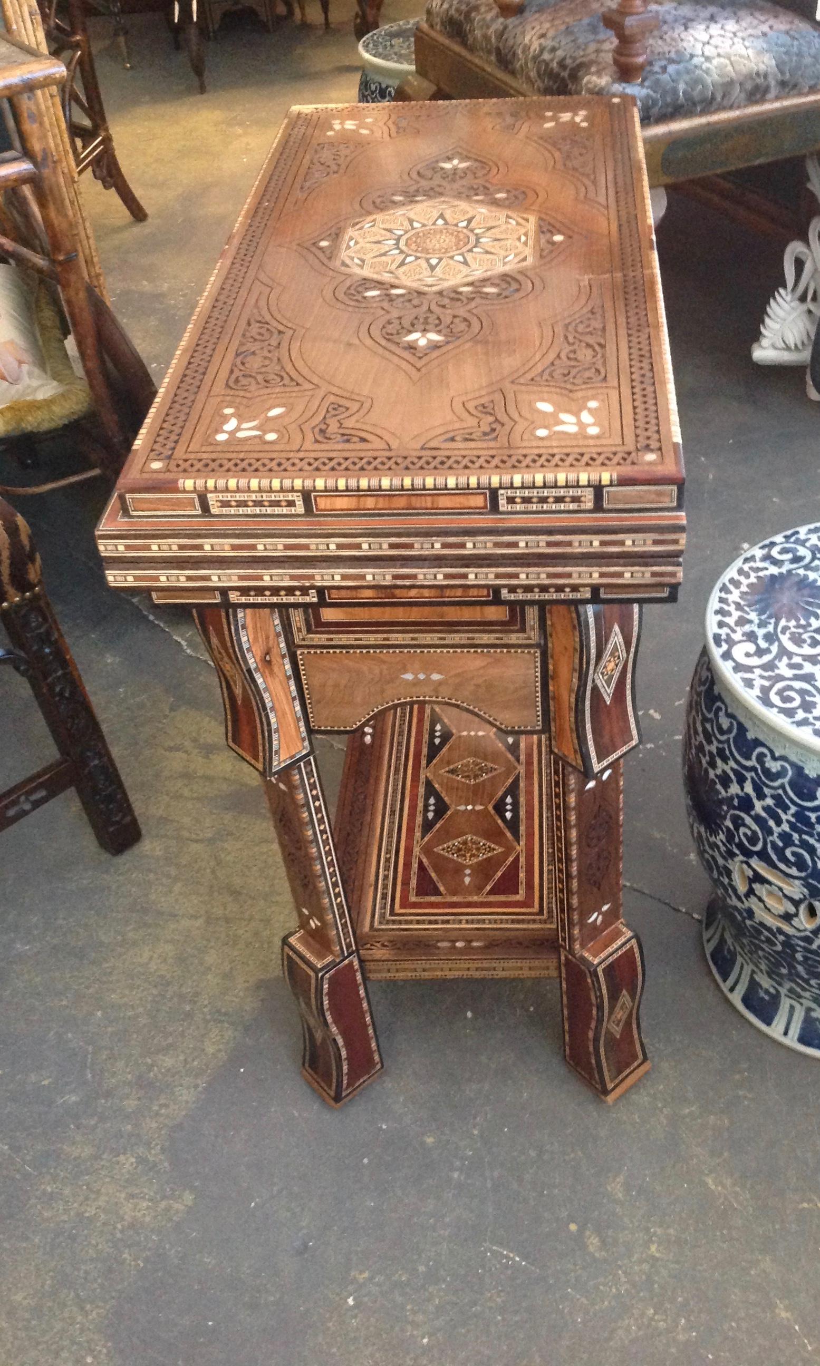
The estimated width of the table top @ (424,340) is 0.44 m.
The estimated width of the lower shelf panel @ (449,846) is 0.24 m.
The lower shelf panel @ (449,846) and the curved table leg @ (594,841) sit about 0.38 m from each other.
